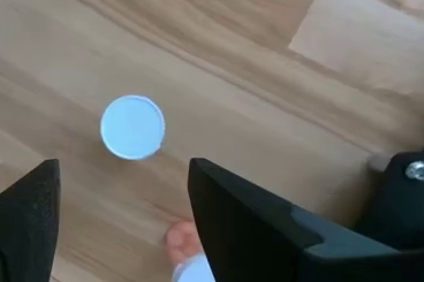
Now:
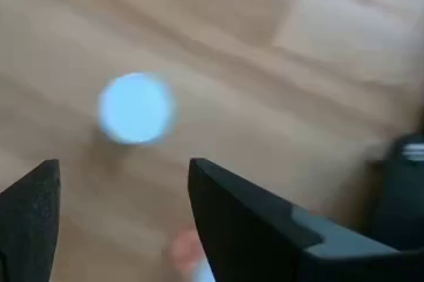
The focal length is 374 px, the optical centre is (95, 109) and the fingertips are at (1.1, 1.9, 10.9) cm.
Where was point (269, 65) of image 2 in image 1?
[280, 69]
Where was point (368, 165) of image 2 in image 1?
[368, 172]
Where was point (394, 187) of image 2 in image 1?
[385, 200]
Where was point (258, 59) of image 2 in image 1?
[270, 63]
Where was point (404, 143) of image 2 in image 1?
[405, 160]
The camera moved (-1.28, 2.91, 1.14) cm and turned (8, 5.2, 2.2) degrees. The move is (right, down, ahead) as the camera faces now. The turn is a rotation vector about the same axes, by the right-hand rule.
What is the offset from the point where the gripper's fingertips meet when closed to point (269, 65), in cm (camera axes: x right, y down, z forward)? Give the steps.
Match in image 1: (280, 69)
Lens distortion: small
Corrected for the turn = (280, 69) rotated by (-8, -5.2, -2.2) degrees = (238, 116)
Disparity in y = 116 - 65 = 51 px
Pixels from centre = 116 - 109 = 7 px
Depth = (focal length · move down - pixels from centre · move ahead) / disparity = (374 · 2.91 - 7 · 1.14) / 51 = (1088.34 - 7.98) / 51 = 1080.36 / 51 = 21.2 cm
Right of the camera = (x - centre x) · depth / focal length = (269 - 95) · 21.2 / 374 = 9.9 cm
Down from the camera = (y - centre y) · depth / focal length = (65 - 109) · 21.2 / 374 = -2.5 cm
Offset = (right, down, depth) - fingertips = (9.9, -2.5, 21.2) - (1.1, 1.9, 10.9) = (8.8, -4.4, 10.3) cm
Is that point where the fingertips would close? no
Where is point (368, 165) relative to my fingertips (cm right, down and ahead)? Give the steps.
Match in image 1: (368, 172)
Lens distortion: small
Corrected for the turn = (368, 172) rotated by (-8, -5.2, -2.2) degrees = (329, 212)
Disparity in y = 212 - 165 = 47 px
Pixels from centre = 212 - 109 = 103 px
Depth = (focal length · move down - pixels from centre · move ahead) / disparity = (374 · 2.91 - 103 · 1.14) / 47 = (1088.34 - 117.42) / 47 = 970.92 / 47 = 20.7 cm
Right of the camera ≈ 15.3 cm
Down from the camera ≈ 3.1 cm
Offset = (right, down, depth) - fingertips = (15.3, 3.1, 20.7) - (1.1, 1.9, 10.9) = (14.2, 1.2, 9.8) cm
Is that point where the fingertips would close? no
